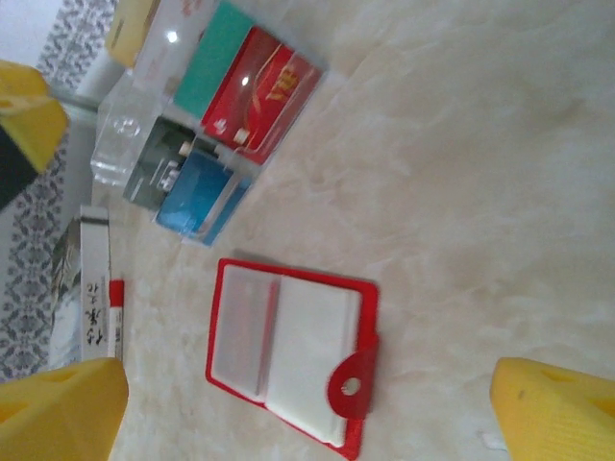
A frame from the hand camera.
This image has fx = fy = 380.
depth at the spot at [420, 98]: 0.22 meters.
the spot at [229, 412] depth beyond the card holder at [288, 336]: 0.05 meters.
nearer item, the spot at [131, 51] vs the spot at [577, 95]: The spot at [577, 95].
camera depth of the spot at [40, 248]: 0.68 meters.
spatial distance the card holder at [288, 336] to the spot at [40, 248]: 0.62 meters.
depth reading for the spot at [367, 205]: 0.24 meters.
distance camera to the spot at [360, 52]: 0.26 meters.
